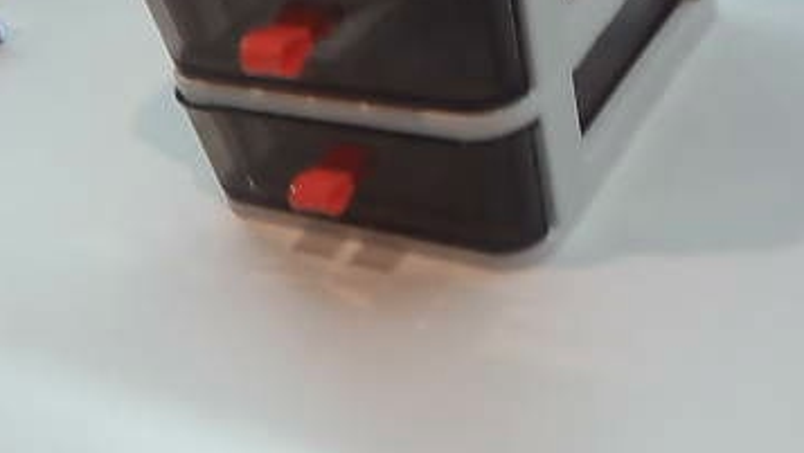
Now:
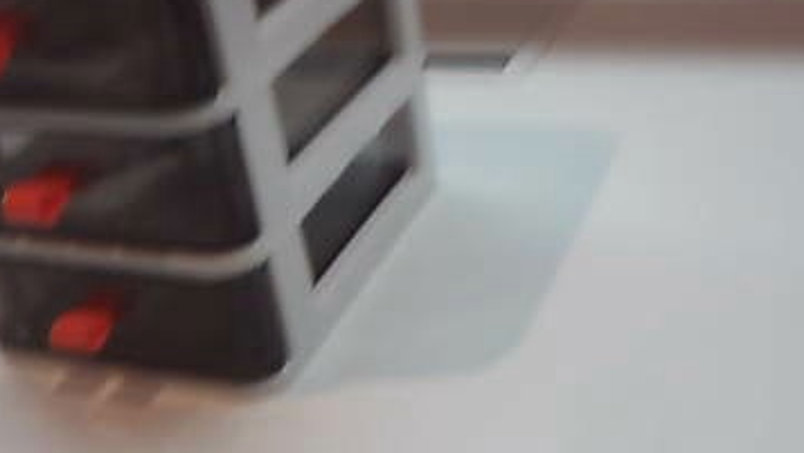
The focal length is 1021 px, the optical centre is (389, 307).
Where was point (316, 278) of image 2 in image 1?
[584, 130]
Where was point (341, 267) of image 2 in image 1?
[611, 115]
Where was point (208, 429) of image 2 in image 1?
[459, 307]
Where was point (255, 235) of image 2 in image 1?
[526, 88]
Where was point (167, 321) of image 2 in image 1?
[417, 185]
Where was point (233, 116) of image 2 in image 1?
out of view
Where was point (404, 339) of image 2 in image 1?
[684, 207]
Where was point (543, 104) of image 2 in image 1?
out of view
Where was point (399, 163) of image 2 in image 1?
out of view
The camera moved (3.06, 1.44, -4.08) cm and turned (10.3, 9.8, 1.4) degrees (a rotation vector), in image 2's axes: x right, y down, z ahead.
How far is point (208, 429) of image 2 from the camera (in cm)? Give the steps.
Same point in image 1: (459, 307)
Lens distortion: small
Corrected for the turn = (459, 307) rotated by (-10.3, -9.8, -1.4) degrees = (285, 494)
Disparity in x = 285 − 208 = 77 px
Pixels from centre = 285 − 389 = -104 px
Depth = (focal length × move right − pixels from centre × move ahead) ÷ disparity = (1021 × 3.06 − (-104) × (-4.08)) ÷ 77 = (3124.26 − 424.32) ÷ 77 = 2699.94 ÷ 77 = 35.1 cm
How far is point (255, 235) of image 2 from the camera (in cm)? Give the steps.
Same point in image 1: (526, 88)
Lens distortion: small
Corrected for the turn = (526, 88) rotated by (-10.3, -9.8, -1.4) degrees = (346, 275)
Disparity in x = 346 − 255 = 91 px
Pixels from centre = 346 − 389 = -43 px
Depth = (focal length × move right − pixels from centre × move ahead) ÷ disparity = (1021 × 3.06 − (-43) × (-4.08)) ÷ 91 = (3124.26 − 175.44) ÷ 91 = 2948.82 ÷ 91 = 32.4 cm
